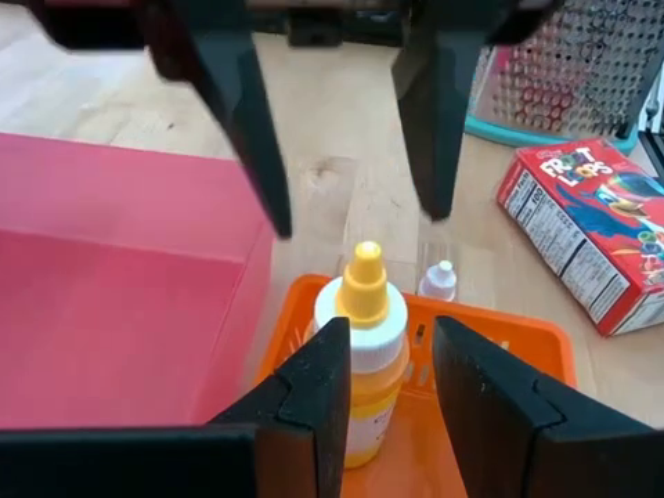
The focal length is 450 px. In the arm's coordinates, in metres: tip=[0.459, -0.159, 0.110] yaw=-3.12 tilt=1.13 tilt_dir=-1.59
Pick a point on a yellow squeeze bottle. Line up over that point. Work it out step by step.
Yellow squeeze bottle: at (360, 298)
Spot straight below the gripper: (377, 369)
Offset right in the picture: about -0.007 m
Offset up in the picture: about 0.011 m
Picture right, in the arm's axes = (cos(yaw), sin(yaw)) = (cos(-3.12), sin(-3.12)) = (-1.000, -0.022)
Picture up, in the arm's axes = (-sin(yaw), cos(yaw)) = (0.022, -1.000)
Move = offset right * picture right + offset up * picture up = -0.007 * (-1.000, -0.022) + 0.011 * (0.022, -1.000) = (0.007, -0.011) m
Goal = tip + move = (0.459, -0.159) + (0.007, -0.011) = (0.466, -0.170) m
Length of the move = sqrt(0.007^2 + (-0.011)^2) = 0.013 m
Lined up before moving (within 0.02 m)? 0.013 < 0.02, so yes
